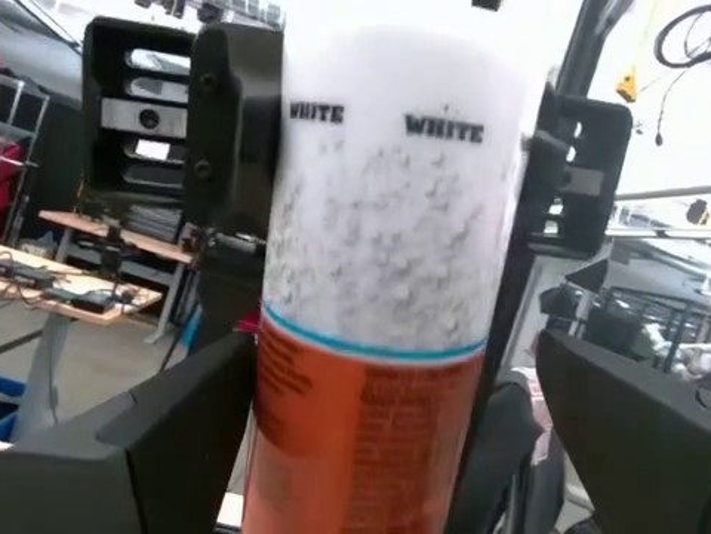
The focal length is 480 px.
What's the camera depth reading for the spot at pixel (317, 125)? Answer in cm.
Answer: 7.8 cm
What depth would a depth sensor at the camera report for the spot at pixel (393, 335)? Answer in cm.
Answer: 8.2 cm
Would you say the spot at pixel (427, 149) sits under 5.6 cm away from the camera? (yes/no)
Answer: no
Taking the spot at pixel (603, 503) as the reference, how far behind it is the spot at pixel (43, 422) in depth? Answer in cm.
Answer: 191.7 cm
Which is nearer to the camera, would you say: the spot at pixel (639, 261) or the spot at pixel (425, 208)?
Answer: the spot at pixel (425, 208)
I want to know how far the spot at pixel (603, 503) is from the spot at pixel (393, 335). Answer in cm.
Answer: 4.8 cm
